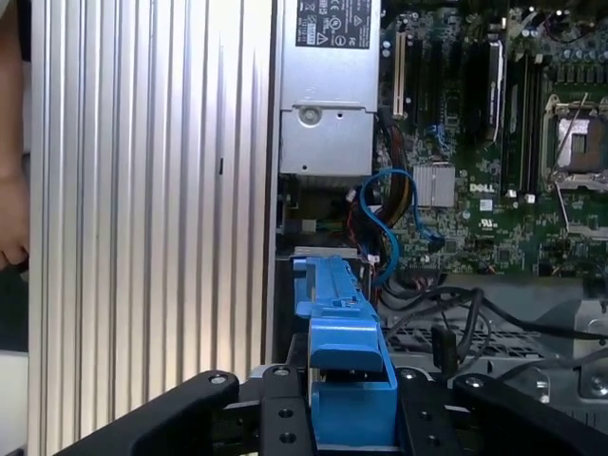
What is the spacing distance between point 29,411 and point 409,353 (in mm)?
446

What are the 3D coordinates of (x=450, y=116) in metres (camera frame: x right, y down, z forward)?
(0.153, -0.122, 0.393)

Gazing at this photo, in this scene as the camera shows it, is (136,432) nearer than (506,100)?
Yes

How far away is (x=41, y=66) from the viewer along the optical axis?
0.42 m

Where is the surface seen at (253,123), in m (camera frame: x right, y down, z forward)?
(-0.059, -0.124, 0.426)

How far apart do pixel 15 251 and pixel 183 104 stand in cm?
35.1

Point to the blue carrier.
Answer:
(337, 313)

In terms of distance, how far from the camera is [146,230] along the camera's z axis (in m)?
0.43

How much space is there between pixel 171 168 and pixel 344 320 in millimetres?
368

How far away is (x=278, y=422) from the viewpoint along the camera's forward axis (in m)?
0.09

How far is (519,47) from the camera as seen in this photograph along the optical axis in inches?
14.93

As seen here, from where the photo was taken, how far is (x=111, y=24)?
16.61 inches

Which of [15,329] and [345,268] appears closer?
[345,268]

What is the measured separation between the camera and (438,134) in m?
0.39

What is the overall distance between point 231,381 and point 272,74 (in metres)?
0.21

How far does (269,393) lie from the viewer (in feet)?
0.33

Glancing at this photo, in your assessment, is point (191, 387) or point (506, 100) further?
point (506, 100)

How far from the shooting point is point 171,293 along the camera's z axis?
430 mm
